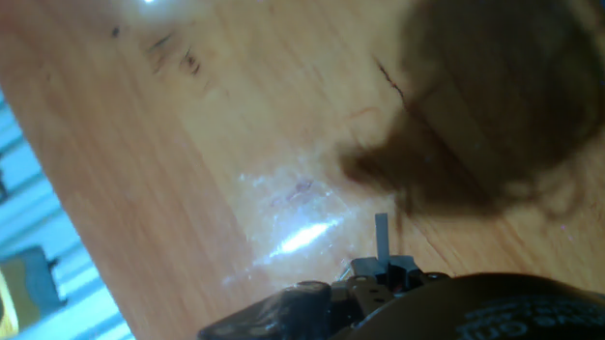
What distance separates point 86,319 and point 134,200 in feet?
0.478

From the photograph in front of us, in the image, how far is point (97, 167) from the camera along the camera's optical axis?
49.2 cm

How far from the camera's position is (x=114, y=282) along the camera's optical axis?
49.1 centimetres

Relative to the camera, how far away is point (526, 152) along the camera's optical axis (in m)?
0.454

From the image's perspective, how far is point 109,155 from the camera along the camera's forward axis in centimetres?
49.1

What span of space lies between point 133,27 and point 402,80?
0.299m

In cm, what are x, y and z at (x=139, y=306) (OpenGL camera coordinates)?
(-18.1, -15.2, -48.9)

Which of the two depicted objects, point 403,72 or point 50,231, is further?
point 50,231

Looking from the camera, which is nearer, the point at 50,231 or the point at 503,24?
the point at 503,24

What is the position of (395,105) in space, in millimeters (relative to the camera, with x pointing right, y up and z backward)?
(99, 68, -464)

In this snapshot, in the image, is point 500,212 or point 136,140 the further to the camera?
point 136,140

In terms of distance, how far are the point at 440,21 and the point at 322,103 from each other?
149 mm

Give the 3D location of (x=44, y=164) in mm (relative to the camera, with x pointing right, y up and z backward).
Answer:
(-289, 6, -498)

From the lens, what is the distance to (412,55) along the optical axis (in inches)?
18.17

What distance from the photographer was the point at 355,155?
46.8cm

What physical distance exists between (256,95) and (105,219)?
0.218 meters

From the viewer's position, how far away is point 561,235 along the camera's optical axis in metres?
0.452

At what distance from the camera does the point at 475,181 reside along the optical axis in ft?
1.503

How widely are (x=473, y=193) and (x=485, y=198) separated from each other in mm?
14

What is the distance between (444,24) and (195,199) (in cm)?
32.4

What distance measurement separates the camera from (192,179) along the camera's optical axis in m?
0.483
